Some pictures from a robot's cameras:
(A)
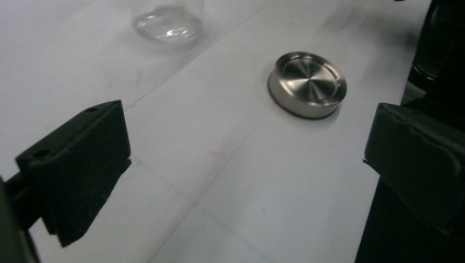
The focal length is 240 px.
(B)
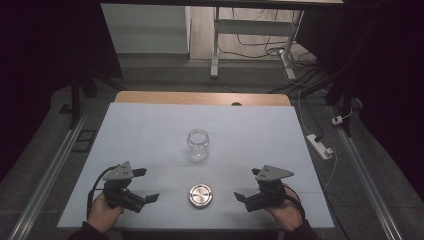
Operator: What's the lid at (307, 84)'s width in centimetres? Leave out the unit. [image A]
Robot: 6.7
